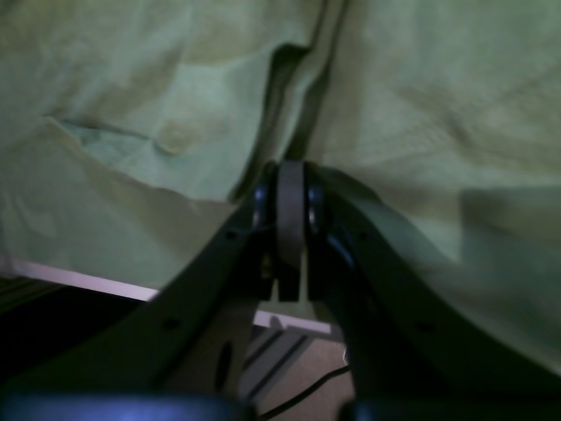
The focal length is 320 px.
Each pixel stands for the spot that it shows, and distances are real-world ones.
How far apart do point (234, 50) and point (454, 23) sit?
7.4cm

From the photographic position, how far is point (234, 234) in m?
0.086

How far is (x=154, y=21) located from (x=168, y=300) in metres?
0.142

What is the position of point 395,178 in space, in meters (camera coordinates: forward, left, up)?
(0.111, -0.041, 0.011)

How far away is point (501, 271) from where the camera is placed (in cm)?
10.0

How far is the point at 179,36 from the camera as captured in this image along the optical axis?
0.145 metres

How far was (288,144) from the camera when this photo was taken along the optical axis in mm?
123

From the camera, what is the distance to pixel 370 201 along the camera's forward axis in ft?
0.366

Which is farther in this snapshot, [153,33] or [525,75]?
[153,33]

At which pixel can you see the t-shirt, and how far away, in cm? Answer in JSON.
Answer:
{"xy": [447, 116], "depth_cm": 9.8}

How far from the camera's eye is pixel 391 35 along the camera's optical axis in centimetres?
10.1

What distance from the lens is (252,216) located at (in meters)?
0.093

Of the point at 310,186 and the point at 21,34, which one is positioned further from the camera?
the point at 21,34

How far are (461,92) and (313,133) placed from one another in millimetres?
49

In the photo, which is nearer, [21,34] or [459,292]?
[459,292]

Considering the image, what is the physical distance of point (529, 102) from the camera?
86 millimetres

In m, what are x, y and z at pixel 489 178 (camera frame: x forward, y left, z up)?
(0.095, -0.065, 0.010)
